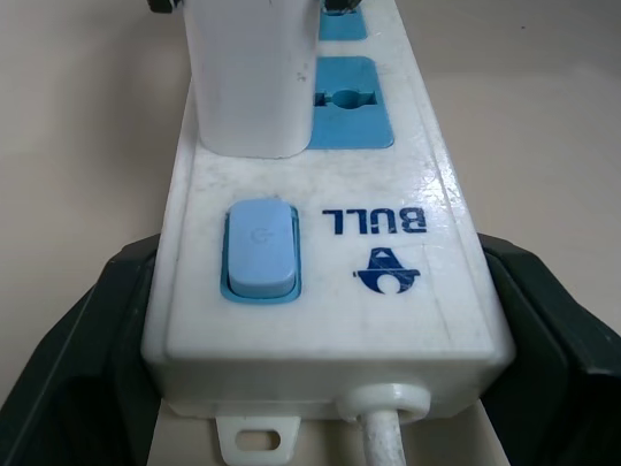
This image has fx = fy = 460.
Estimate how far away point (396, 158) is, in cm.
9.1
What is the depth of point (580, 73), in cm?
15.6
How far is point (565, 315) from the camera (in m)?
0.066
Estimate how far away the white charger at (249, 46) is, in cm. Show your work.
Physical span ≈ 2.2 cm
Edge pixels: (189, 46), (315, 46)
Span in pixels = 315 - 189 = 126 px
Depth = focal length × physical span / span in pixels = 460 × 2.2 / 126 = 8.0 cm
